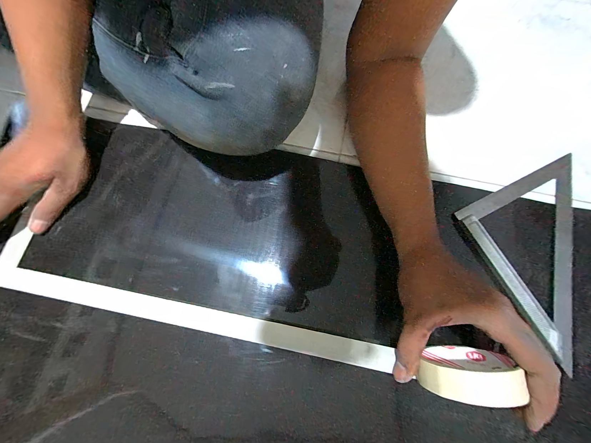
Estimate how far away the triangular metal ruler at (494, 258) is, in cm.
30.7
